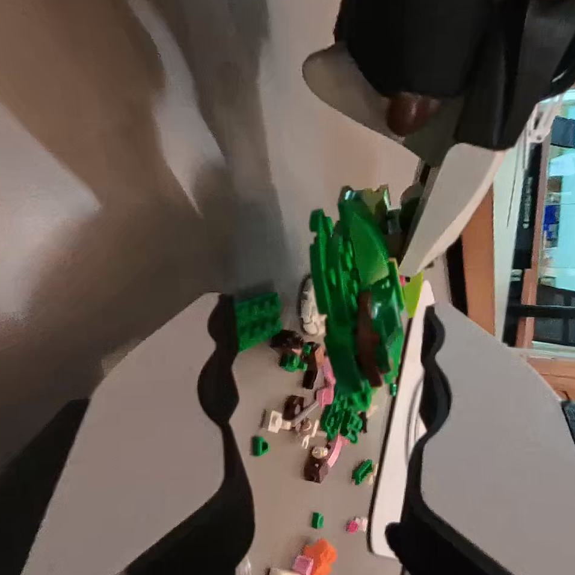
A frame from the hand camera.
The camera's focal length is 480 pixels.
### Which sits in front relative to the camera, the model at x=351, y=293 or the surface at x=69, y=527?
The surface at x=69, y=527.

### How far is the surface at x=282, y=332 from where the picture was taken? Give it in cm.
19.3 cm.

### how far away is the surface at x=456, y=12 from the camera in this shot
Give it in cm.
11.2 cm.

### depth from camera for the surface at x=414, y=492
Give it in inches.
2.7 in.

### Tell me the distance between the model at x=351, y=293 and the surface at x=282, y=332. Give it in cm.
6.7 cm.

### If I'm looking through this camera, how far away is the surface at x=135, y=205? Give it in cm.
13.2 cm.

